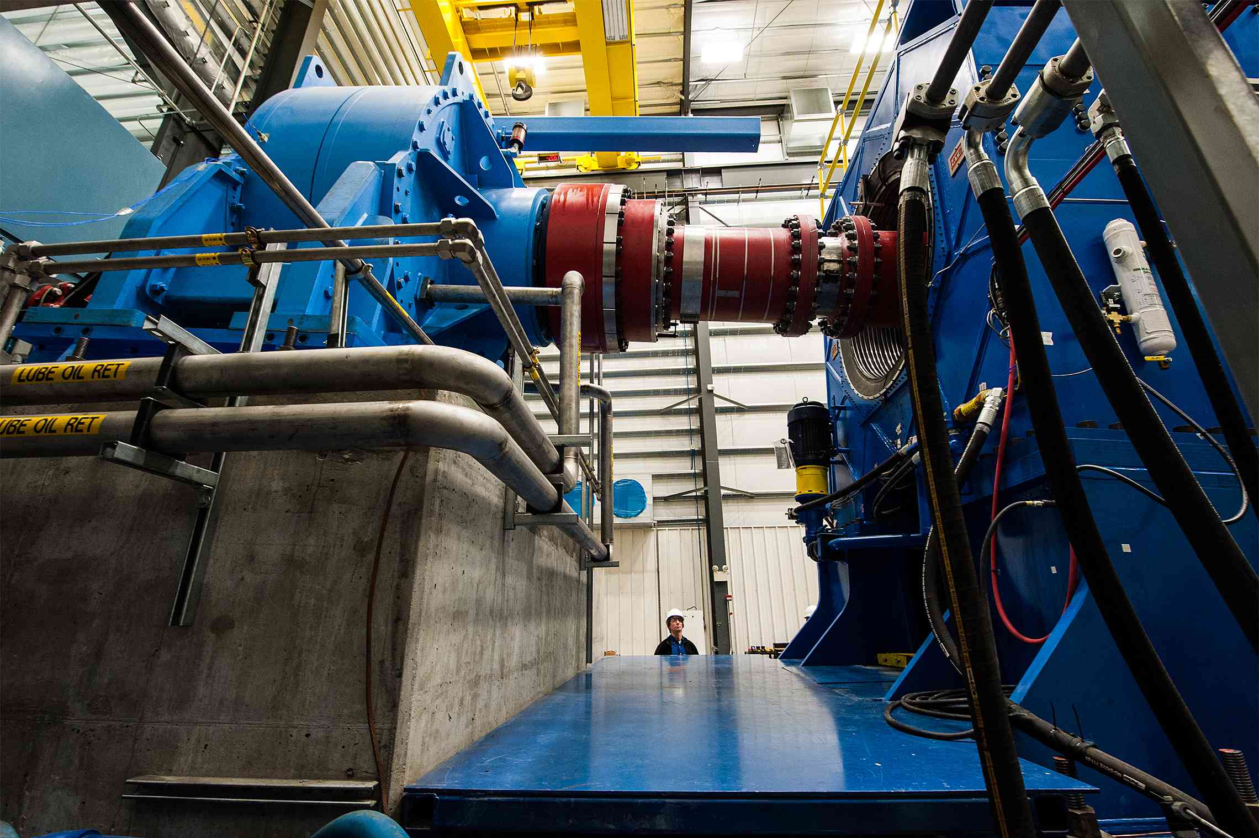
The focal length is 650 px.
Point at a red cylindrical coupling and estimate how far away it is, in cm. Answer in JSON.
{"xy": [587, 255], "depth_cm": 414.6}
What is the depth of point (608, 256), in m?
4.16
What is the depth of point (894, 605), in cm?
489.0
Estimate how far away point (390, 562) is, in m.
2.28
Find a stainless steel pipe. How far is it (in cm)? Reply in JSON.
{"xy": [228, 240], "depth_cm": 237.3}
